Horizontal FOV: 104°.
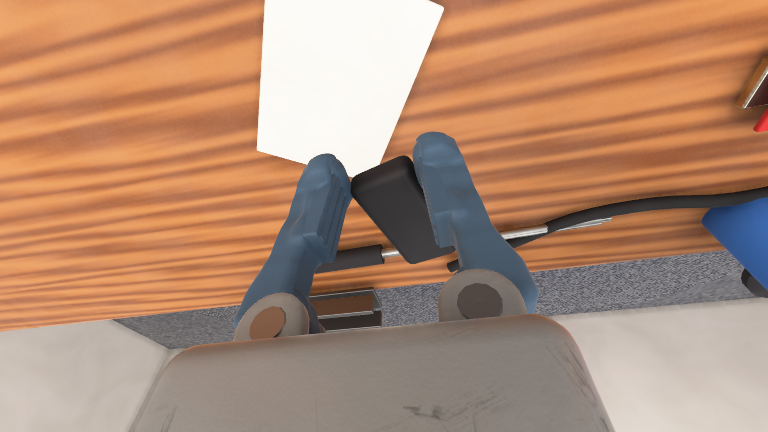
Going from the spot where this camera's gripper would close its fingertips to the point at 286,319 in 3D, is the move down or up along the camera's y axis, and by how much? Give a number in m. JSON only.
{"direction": "down", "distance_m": 0.044}

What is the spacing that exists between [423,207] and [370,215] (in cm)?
2.3

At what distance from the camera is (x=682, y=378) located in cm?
165.1

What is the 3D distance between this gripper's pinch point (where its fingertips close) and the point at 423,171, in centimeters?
2.6

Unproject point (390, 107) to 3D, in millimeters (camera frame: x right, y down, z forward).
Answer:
(5, -79, 218)

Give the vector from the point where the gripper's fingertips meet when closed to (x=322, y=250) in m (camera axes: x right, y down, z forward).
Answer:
(-0.019, 0.031, -0.023)

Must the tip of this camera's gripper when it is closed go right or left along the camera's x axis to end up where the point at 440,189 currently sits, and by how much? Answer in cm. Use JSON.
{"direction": "right", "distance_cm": 1.9}

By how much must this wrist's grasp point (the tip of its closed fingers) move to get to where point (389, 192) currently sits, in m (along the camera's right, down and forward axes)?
(0.003, 0.010, -0.003)

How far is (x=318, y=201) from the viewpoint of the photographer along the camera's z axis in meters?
0.103

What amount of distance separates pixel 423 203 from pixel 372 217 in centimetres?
2.3

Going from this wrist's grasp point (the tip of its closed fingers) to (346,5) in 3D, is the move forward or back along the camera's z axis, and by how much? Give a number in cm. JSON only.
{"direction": "forward", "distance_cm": 5.3}

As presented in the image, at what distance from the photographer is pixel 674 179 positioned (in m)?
0.265

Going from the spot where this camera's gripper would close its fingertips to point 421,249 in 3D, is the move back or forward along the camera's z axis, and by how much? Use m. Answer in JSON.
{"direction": "forward", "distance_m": 0.023}

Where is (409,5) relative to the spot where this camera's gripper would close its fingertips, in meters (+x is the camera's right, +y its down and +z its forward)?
(0.016, -0.103, 0.052)

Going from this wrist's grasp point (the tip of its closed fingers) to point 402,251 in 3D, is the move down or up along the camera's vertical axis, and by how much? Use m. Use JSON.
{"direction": "down", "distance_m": 0.037}

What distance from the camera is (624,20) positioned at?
0.591 ft

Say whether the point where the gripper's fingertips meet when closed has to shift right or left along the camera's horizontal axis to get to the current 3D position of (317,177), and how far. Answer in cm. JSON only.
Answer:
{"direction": "left", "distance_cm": 2.3}

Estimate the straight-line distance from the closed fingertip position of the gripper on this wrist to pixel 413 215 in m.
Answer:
0.024

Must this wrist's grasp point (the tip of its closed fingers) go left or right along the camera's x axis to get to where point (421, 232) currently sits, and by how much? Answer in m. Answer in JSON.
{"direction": "right", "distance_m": 0.018}

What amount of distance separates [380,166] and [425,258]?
5.6 centimetres
